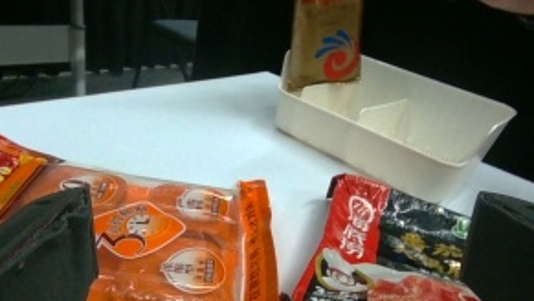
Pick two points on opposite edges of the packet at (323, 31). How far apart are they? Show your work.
Actual size ~ 7.6 cm
Endpoints: (292, 29), (358, 34)
Apparent size = sqrt((358 - 292)**2 + (34 - 29)**2) = 66 px
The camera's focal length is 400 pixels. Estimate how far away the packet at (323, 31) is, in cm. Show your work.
Distance = focal length * actual size / apparent size = 400 * 7.6 / 66 = 46.1 cm
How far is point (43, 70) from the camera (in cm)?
210.7
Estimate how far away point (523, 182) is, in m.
0.501
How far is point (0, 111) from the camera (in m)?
0.397
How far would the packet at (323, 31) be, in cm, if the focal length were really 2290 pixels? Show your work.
Distance = focal length * actual size / apparent size = 2290 * 7.6 / 66 = 263.7 cm
